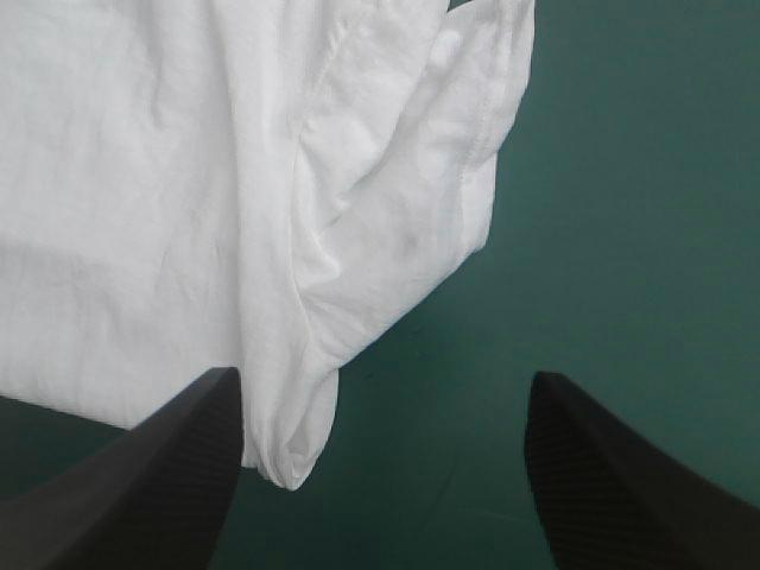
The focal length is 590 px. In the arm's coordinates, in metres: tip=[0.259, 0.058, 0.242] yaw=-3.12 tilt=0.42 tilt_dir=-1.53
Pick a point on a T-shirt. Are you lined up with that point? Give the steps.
T-shirt: pixel (241, 181)
Spot straight below the gripper: (381, 341)
Gap right in the image ≈ -0.065 m
Gap up in the image ≈ 0.072 m
Image right, in the arm's axes = (cos(yaw), sin(yaw)) = (cos(-3.12), sin(-3.12)) = (-1.000, -0.022)
Image up, in the arm's axes = (-sin(yaw), cos(yaw)) = (0.022, -1.000)
Move = gap right · image right + gap up · image up = -0.065 · (-1.000, -0.022) + 0.072 · (0.022, -1.000) = (0.067, -0.071) m
Target = tip + move = (0.259, 0.058) + (0.067, -0.071) = (0.326, -0.013) m
Distance to move = √(0.067² + (-0.071)²) = 0.098 m
Lined up (within 0.02 m)? 0.098 ≥ 0.02, so no
